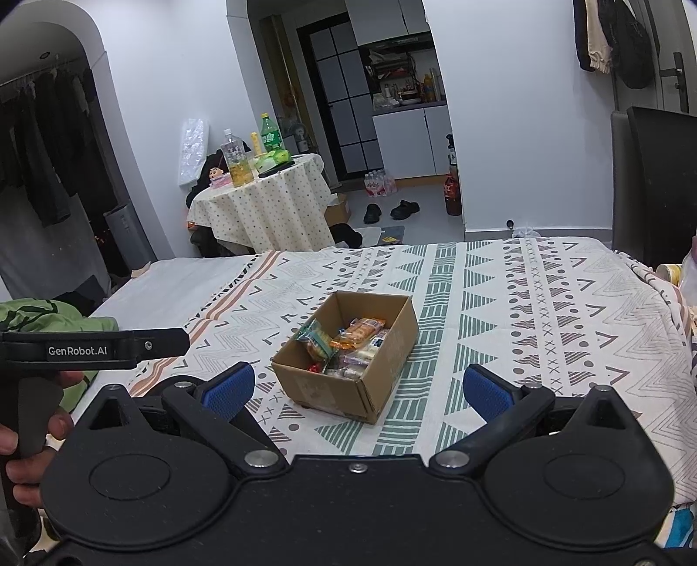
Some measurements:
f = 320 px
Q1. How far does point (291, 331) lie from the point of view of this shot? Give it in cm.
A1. 69.2

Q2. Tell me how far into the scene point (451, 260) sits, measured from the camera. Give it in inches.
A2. 31.3

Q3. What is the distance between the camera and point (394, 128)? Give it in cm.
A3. 267.2

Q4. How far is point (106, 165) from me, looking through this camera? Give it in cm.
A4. 219.3

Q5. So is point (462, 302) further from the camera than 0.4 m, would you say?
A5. yes

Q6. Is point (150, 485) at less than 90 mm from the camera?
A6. yes

